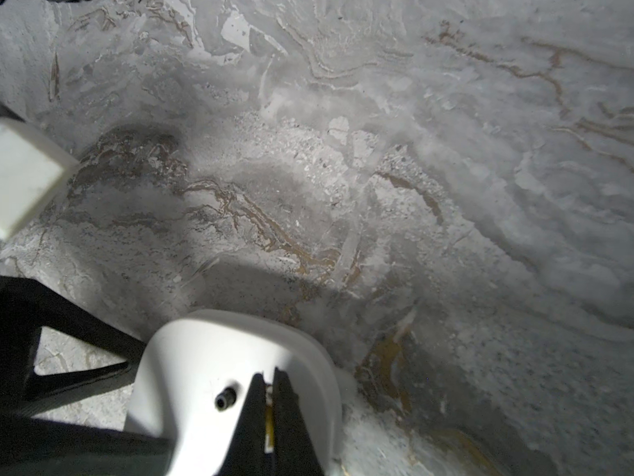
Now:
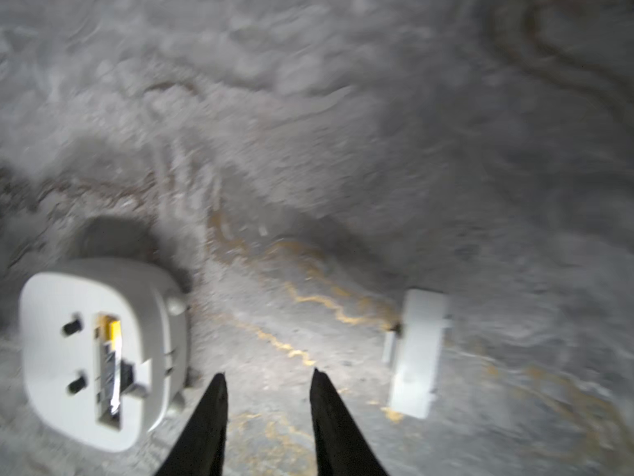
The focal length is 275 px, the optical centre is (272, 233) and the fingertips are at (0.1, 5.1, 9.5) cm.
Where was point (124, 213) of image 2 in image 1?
[277, 266]
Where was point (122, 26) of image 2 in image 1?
[384, 103]
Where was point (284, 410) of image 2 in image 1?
out of view
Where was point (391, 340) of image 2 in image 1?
out of view
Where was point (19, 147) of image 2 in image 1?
[201, 130]
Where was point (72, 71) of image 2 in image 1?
[302, 104]
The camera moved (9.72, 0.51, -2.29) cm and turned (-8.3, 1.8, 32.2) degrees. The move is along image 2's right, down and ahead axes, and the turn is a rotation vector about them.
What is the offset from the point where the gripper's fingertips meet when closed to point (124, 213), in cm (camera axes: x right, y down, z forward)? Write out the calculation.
In image 1: (277, 266)
Lens distortion: small
With the camera's turn undone = (277, 266) rotated by (8.3, -1.8, -32.2) degrees = (275, 223)
Parallax in x = 275 − 124 = 151 px
Pixels from centre = 275 − 272 = 3 px
Depth = (focal length × move right − pixels from centre × move ahead) ÷ parallax = (275 × 9.72 − 3 × (-2.29)) ÷ 151 = (2673 − (-6.87)) ÷ 151 = 2679.87 ÷ 151 = 17.7 cm
Right of the camera = (x − centre x) × depth ÷ focal length = (124 − 272) × 17.7 ÷ 275 = -9.5 cm
Down from the camera = (y − centre y) × depth ÷ focal length = (213 − 233) × 17.7 ÷ 275 = -1.3 cm
From the fingertips = (right, down, depth) − fingertips = (-9.5, -1.3, 17.7) − (0.1, 5.1, 9.5) = (-9.6, -6.4, 8.2) cm
Is that point where the fingertips would close? no
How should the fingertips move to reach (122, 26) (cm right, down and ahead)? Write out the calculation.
In image 1: (384, 103)
Lens distortion: small
With the camera's turn undone = (384, 103) rotated by (8.3, -1.8, -32.2) degrees = (280, 11)
Parallax in x = 280 − 122 = 158 px
Pixels from centre = 280 − 272 = 8 px
Depth = (focal length × move right − pixels from centre × move ahead) ÷ parallax = (275 × 9.72 − 8 × (-2.29)) ÷ 158 = (2673 − (-18.32)) ÷ 158 = 2691.32 ÷ 158 = 17.0 cm
Right of the camera ≈ -9.3 cm
Down from the camera ≈ -11.9 cm
From the fingertips = (right, down, depth) − fingertips = (-9.3, -11.9, 17.0) − (0.1, 5.1, 9.5) = (-9.4, -17.0, 7.5) cm
Is that point where the fingertips would close? no
